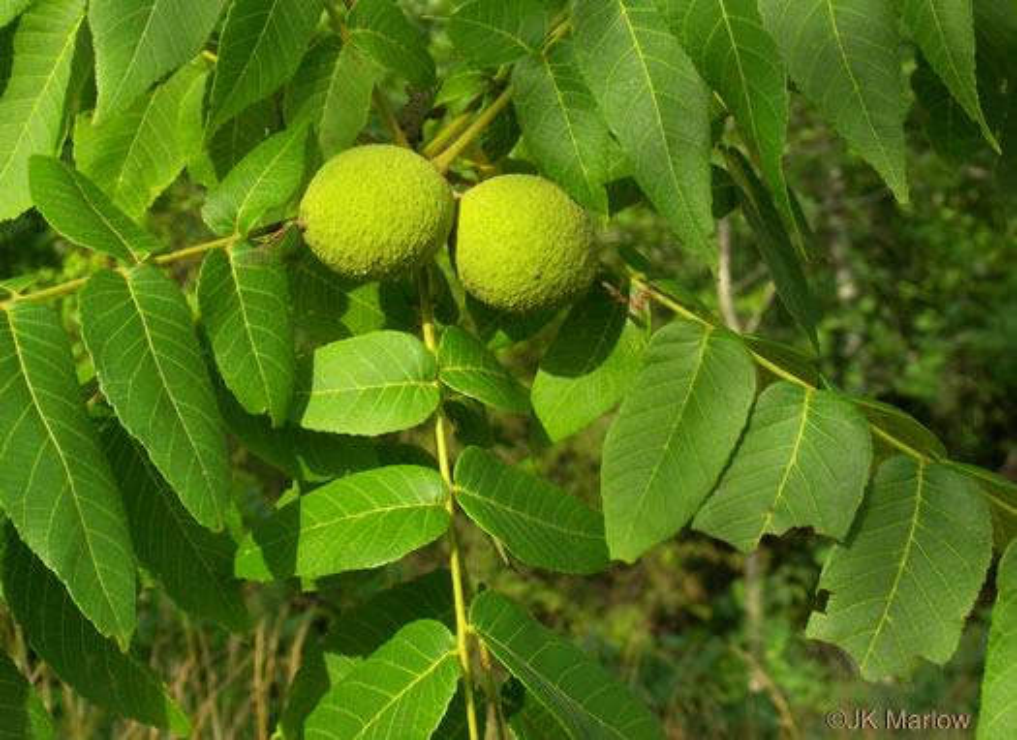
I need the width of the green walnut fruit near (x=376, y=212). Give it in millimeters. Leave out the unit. 50
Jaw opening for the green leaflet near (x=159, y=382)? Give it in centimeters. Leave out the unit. 3.0
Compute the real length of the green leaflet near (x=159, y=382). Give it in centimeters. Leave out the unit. 8.4
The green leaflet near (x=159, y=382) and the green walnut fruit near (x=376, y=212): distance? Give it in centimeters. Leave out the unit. 9.1
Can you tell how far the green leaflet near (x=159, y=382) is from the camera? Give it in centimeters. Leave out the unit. 48.4
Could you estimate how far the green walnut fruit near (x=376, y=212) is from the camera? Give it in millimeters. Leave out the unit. 523
